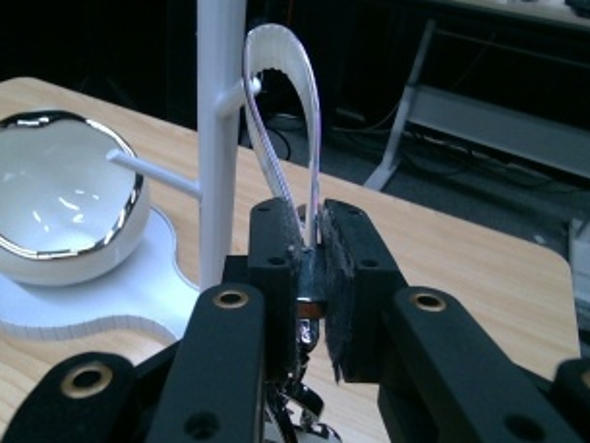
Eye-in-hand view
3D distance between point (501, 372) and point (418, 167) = 1933 mm
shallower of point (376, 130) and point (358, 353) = point (358, 353)
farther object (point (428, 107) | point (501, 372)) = point (428, 107)
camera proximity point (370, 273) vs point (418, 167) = point (370, 273)
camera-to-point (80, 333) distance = 301 mm
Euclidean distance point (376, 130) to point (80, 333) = 1909 mm
